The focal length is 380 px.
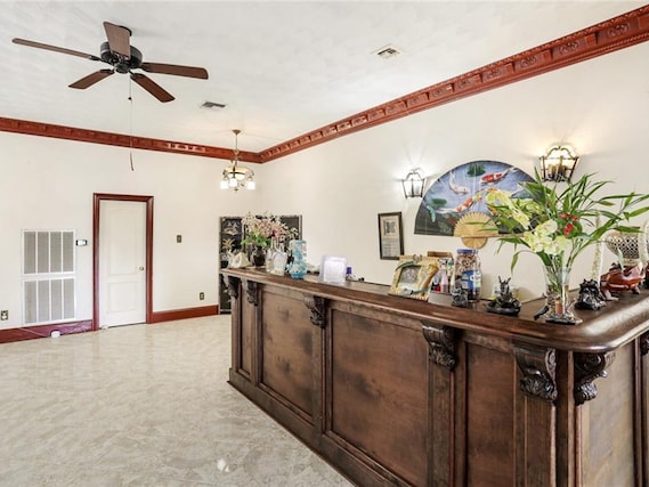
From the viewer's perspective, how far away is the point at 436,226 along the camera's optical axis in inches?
164

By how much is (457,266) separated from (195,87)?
3.45 m

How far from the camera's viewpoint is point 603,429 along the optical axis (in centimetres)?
164

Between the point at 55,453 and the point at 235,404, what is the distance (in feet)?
4.28

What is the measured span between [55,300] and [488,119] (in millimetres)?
6013

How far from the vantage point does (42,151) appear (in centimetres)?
524

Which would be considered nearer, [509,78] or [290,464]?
[290,464]

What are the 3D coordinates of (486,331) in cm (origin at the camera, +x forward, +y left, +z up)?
(146, -60, -33)

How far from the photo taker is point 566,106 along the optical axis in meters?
3.22

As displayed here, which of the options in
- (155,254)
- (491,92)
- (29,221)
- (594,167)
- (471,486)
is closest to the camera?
(471,486)

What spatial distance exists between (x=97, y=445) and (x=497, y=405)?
2636mm

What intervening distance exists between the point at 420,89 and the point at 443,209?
4.33 ft

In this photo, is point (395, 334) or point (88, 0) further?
point (88, 0)

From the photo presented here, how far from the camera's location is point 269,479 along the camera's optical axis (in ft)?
7.59

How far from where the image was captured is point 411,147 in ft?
14.7

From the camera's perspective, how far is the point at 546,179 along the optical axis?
3276 mm

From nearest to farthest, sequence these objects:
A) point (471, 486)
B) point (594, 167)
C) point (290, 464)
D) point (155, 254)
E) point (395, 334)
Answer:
point (471, 486)
point (395, 334)
point (290, 464)
point (594, 167)
point (155, 254)

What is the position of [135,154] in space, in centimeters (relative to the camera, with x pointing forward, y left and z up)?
(599, 302, 142)

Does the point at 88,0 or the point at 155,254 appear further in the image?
the point at 155,254

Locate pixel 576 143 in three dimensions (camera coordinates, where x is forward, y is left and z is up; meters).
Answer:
(3.16, -2.02, 0.81)

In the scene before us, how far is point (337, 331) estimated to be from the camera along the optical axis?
2.43m

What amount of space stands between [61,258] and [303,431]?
4666 mm

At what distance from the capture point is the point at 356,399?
2.31 m
